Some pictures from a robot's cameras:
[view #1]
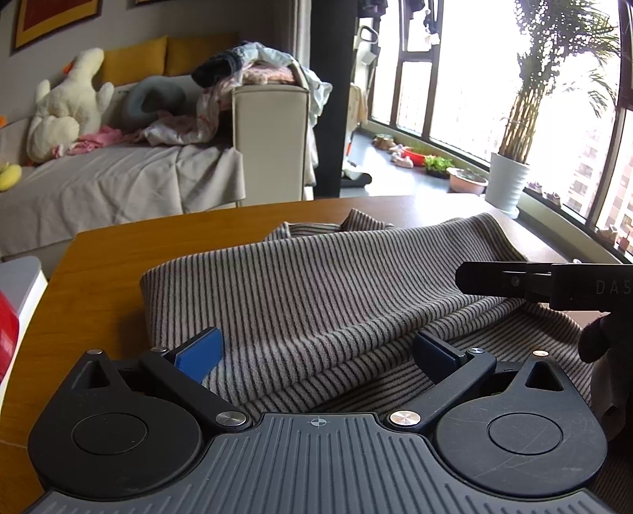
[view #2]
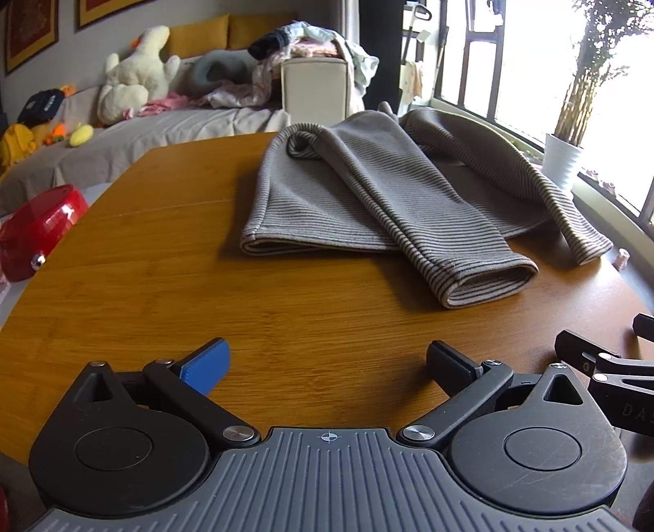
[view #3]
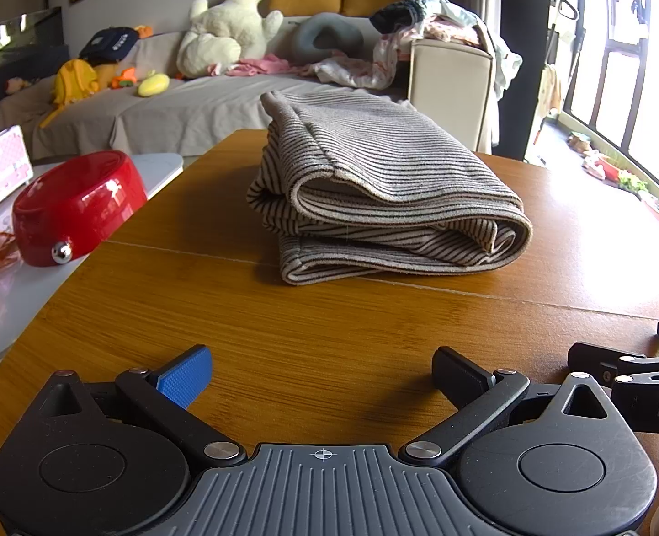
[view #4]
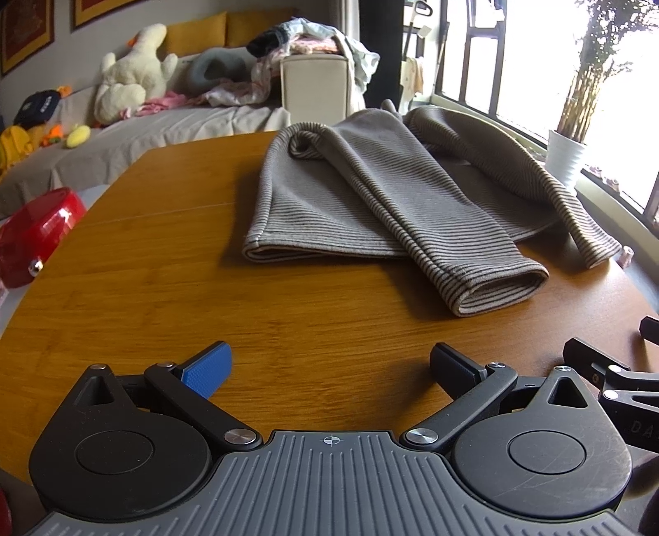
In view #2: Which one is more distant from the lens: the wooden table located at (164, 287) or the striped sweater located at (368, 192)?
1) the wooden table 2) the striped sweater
2

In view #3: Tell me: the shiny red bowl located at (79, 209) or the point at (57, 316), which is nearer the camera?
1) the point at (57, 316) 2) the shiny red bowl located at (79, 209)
1

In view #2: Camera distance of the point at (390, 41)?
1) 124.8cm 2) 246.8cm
1

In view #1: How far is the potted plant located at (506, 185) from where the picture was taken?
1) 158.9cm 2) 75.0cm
1

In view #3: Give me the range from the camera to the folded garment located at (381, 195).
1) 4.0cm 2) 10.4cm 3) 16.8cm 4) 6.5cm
3

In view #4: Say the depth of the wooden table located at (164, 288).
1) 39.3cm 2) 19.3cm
2

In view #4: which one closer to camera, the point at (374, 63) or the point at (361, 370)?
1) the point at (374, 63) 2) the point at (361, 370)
2

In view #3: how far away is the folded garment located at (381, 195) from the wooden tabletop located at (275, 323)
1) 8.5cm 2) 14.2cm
1

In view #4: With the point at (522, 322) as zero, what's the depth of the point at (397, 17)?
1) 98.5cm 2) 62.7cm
1

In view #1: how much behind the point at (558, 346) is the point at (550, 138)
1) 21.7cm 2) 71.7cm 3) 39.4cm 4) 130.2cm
4

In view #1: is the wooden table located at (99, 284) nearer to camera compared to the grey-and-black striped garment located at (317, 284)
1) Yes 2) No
2

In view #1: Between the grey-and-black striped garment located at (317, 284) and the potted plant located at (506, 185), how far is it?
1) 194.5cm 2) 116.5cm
1

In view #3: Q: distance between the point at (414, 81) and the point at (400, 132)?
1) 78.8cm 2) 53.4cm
1

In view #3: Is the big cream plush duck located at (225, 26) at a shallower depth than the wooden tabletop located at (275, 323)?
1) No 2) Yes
1

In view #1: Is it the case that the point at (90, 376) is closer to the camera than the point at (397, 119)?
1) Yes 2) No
1

